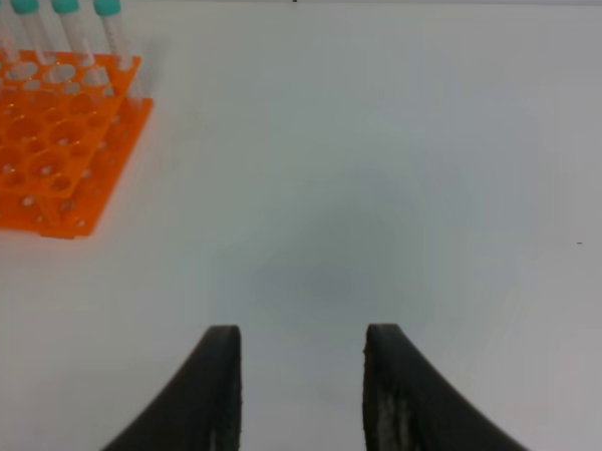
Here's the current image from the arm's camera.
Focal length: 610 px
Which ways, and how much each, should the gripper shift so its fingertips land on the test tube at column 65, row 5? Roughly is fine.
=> left by 16 cm; up by 4 cm; forward by 42 cm
